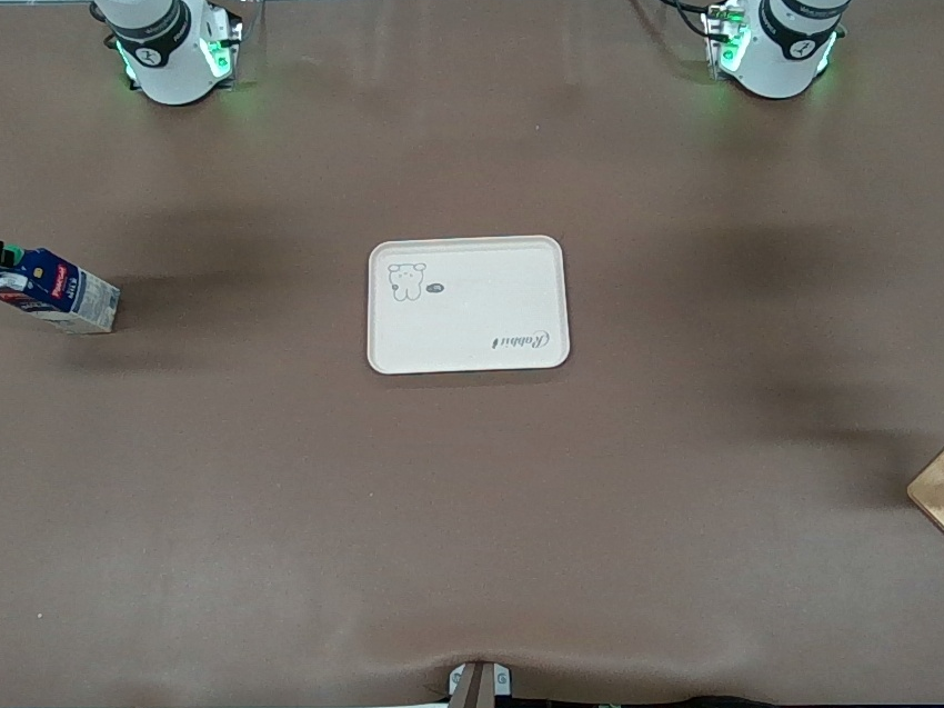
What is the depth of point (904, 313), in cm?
112.2
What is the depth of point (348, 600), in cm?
99.8
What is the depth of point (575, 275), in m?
1.154
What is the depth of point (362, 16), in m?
1.340
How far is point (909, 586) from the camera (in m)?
0.989
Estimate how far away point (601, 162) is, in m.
1.233
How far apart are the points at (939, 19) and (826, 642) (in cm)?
109.7
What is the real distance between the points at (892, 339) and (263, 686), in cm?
102.8
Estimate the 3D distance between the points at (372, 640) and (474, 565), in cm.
16.6
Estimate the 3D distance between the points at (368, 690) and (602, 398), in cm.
50.8
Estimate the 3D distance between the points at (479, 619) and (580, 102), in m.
0.851
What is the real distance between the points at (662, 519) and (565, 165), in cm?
58.9
